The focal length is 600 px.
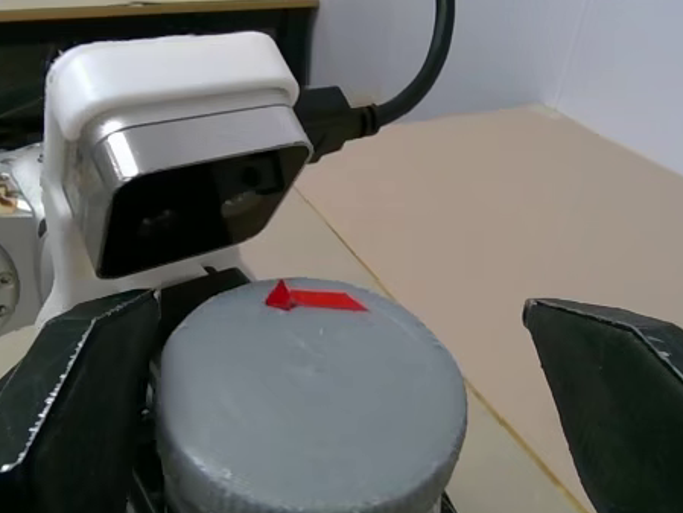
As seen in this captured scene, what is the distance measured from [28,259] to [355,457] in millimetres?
137

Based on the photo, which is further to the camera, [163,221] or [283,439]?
[163,221]

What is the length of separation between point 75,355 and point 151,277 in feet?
0.242

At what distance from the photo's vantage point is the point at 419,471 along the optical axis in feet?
0.255

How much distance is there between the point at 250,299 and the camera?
0.099m

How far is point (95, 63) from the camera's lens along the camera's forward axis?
3.82 inches

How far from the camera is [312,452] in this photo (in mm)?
76

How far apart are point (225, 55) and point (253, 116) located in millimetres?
12

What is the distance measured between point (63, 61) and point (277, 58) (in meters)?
0.038

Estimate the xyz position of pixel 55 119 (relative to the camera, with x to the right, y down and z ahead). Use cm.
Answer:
(-5.0, -2.4, 10.1)

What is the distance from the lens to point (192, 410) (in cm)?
8.2

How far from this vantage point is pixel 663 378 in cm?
7.1

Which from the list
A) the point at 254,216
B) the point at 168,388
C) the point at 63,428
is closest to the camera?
the point at 63,428

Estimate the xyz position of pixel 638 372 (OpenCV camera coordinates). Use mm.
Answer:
(36, 14, 75)

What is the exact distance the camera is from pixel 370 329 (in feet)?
0.325

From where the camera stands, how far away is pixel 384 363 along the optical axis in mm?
92

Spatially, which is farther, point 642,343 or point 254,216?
point 254,216
